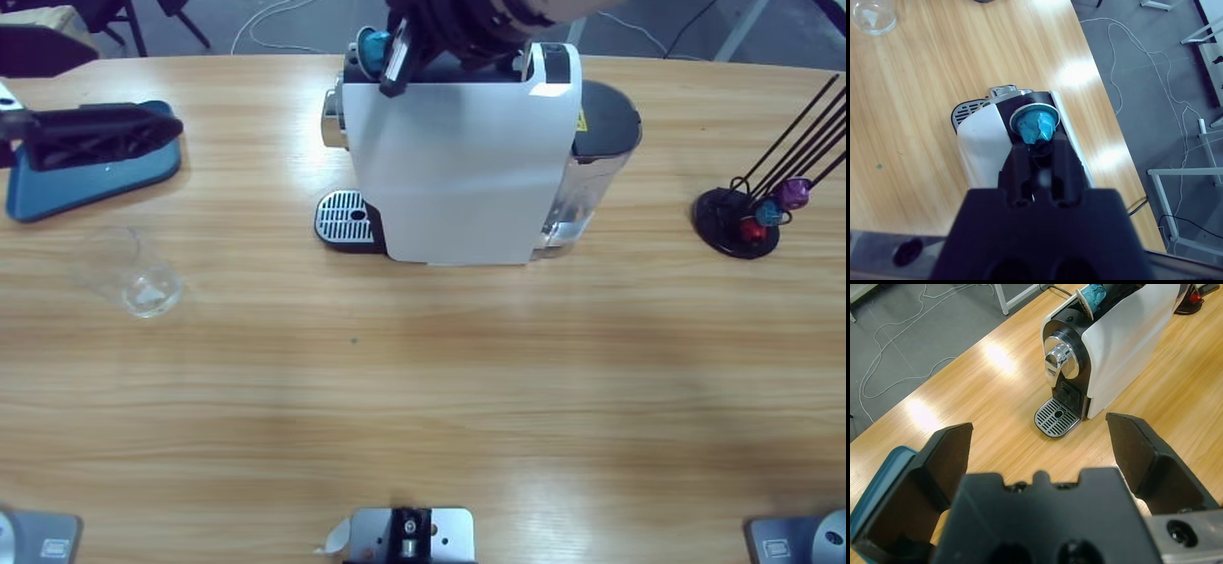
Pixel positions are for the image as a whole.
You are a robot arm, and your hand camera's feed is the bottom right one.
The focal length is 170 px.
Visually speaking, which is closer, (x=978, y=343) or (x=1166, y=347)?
(x=1166, y=347)

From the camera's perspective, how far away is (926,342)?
5.847ft

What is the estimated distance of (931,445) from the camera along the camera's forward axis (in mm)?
87

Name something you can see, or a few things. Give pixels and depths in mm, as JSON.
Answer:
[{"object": "blue tray", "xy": [876, 488], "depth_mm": 397}]

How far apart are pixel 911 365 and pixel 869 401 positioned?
0.514 m

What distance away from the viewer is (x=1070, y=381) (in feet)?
0.922

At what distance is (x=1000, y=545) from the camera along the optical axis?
0.042m

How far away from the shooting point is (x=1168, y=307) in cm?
24.9

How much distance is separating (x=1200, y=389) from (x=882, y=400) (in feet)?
7.224

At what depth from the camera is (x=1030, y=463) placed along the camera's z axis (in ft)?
1.217

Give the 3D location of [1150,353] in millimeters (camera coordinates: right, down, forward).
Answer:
(215, -161, 337)

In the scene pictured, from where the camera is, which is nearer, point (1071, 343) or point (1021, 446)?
point (1071, 343)

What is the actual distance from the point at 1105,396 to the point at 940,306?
2.524 metres

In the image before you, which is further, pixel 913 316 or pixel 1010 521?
pixel 913 316

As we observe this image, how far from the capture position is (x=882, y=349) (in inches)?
73.54

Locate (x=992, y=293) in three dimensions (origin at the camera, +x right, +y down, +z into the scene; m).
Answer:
(-0.530, -1.594, 1.923)

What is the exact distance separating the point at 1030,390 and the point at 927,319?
2293 mm

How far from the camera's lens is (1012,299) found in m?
1.746
